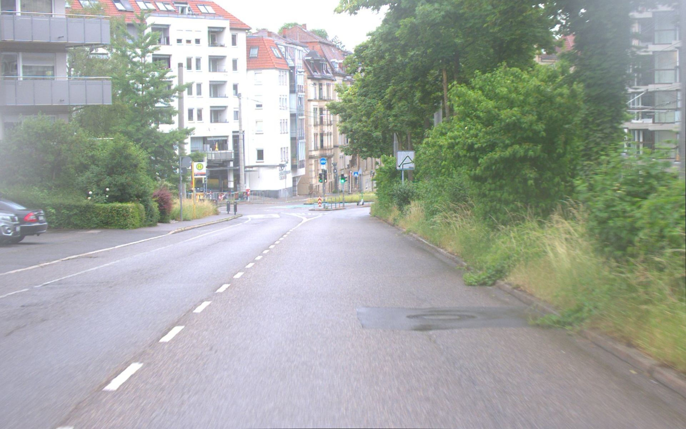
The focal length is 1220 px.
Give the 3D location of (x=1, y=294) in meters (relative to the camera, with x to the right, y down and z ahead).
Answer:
(-5.28, 1.30, 19.06)

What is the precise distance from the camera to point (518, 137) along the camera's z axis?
879 inches

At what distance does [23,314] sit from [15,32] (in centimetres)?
4032

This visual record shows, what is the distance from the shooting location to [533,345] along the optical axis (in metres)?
11.9

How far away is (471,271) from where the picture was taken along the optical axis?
72.6ft

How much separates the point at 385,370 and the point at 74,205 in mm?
41634

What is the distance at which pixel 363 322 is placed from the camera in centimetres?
1420

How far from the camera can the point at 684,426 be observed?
7.94 meters

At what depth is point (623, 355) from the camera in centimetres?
1116

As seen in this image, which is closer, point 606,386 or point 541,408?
point 541,408

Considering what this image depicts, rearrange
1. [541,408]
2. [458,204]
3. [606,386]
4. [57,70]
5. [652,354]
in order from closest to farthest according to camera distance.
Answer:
[541,408], [606,386], [652,354], [458,204], [57,70]

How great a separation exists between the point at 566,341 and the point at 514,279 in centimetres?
680

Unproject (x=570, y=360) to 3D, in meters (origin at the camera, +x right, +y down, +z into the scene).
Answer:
(2.07, 1.34, 11.01)

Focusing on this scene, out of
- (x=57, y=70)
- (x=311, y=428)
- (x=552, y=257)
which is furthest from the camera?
(x=57, y=70)

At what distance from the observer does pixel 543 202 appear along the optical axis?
22.8 meters

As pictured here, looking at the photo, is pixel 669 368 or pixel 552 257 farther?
pixel 552 257

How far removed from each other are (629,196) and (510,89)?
10.0m

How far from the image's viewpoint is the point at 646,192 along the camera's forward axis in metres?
13.4

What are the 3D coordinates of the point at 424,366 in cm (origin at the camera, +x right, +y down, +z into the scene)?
(73, 135, 1064)

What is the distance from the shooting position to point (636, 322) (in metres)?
11.5

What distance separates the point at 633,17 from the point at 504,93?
789 centimetres

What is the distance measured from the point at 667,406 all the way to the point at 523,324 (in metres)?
5.37
